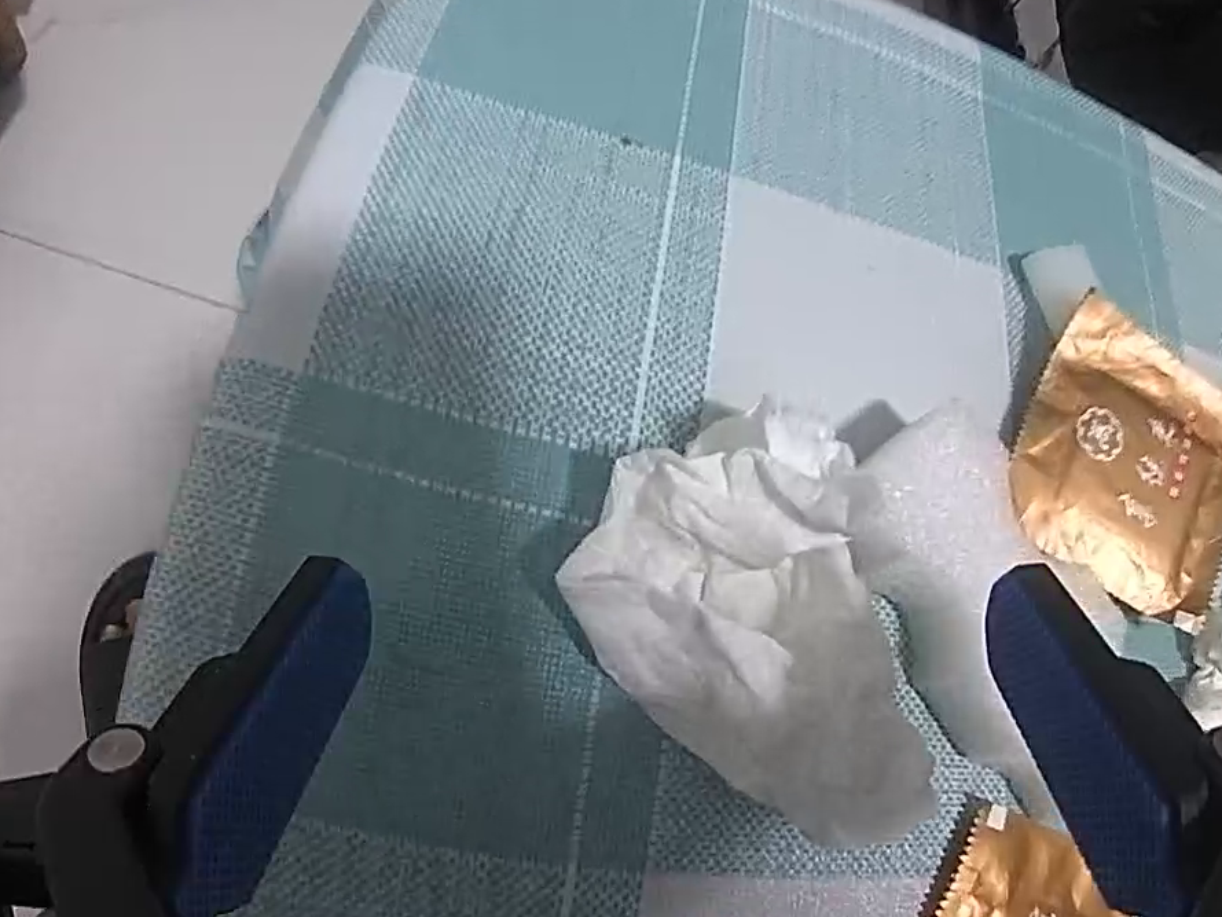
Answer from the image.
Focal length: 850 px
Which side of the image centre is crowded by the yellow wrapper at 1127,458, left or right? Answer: right
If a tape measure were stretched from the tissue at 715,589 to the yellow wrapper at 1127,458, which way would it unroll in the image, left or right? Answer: right
